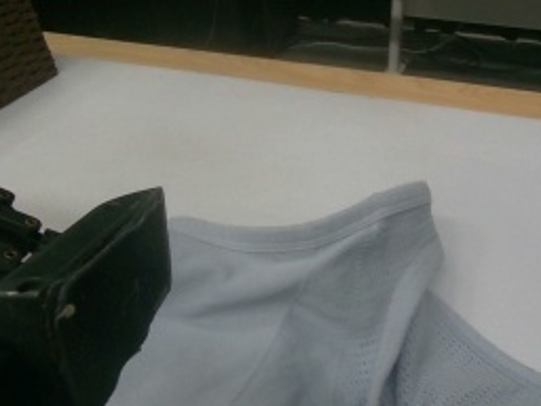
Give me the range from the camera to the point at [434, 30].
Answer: 2051 mm
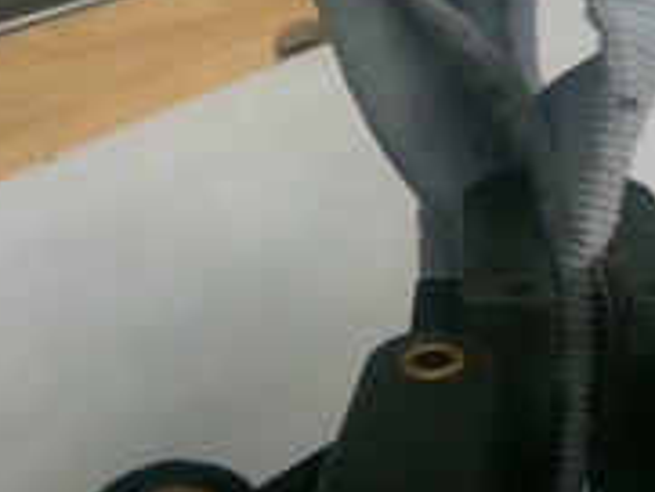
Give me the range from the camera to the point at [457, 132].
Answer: 113 mm
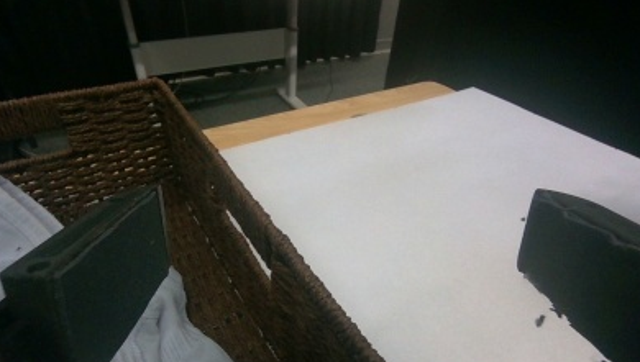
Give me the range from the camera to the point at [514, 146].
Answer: 514 mm
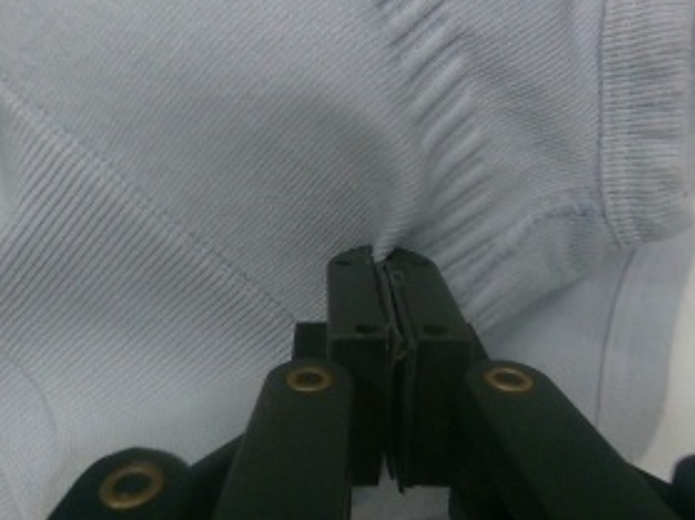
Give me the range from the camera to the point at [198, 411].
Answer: 112 mm
